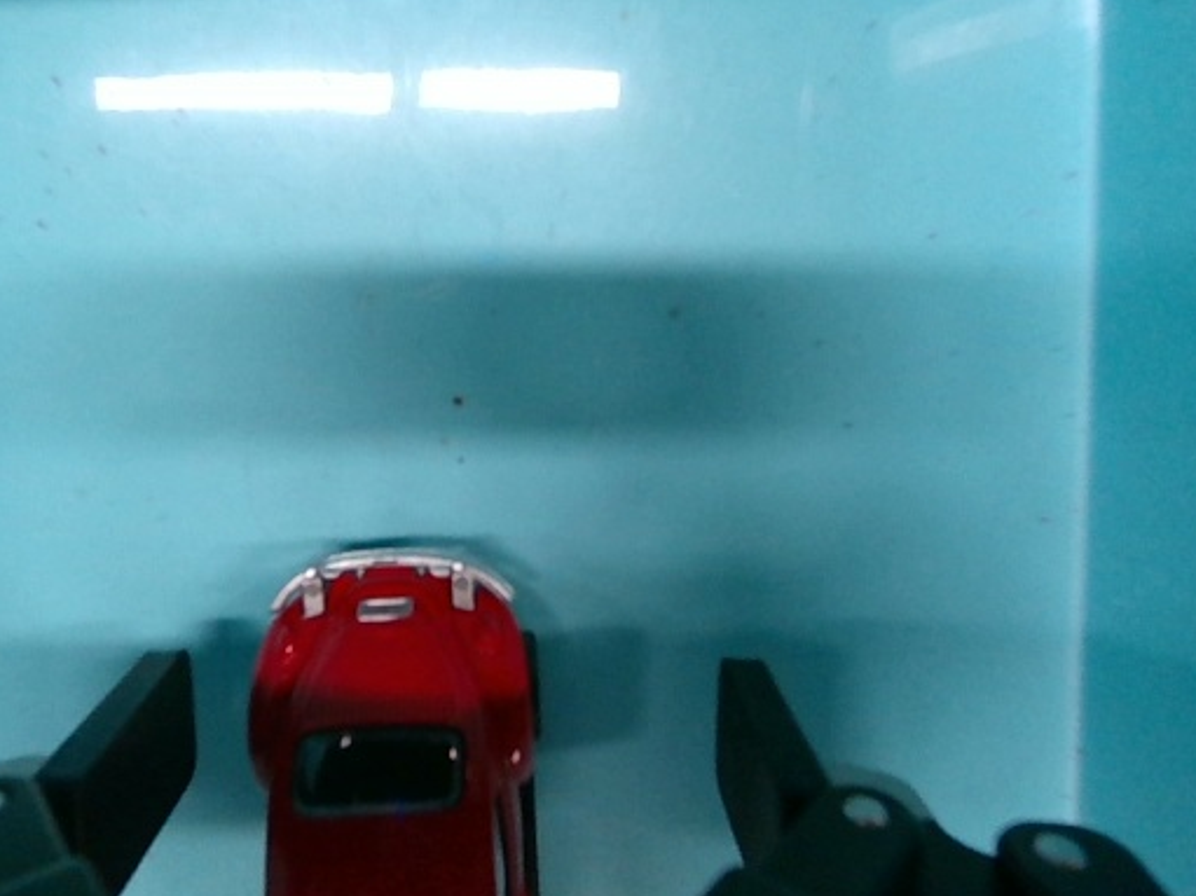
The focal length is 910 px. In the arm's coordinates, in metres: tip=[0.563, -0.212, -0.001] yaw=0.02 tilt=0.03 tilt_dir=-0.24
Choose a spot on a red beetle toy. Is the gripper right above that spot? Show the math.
Red beetle toy: pixel (394, 735)
Going straight down, the gripper lands at: (463, 681)
Error right in the image ≈ -0.009 m
Error up in the image ≈ 0.008 m, ignoring height (the point only appears below the landing spot because of the viewpoint)
Image right, in the arm's axes = (cos(yaw), sin(yaw)) = (cos(0.02), sin(0.02)) = (1.000, 0.020)
Image up, in the arm's axes = (-sin(yaw), cos(yaw)) = (-0.020, 1.000)
Move = error right × image right + error up × image up = -0.009 × (1.000, 0.020) + 0.008 × (-0.020, 1.000) = (-0.009, 0.008) m
Goal = tip + move = (0.563, -0.212) + (-0.009, 0.008) = (0.554, -0.204) m
Distance to move = √((-0.009)² + 0.008²) = 0.012 m
Lined up (within 0.02 m)? 0.012 < 0.02, so yes
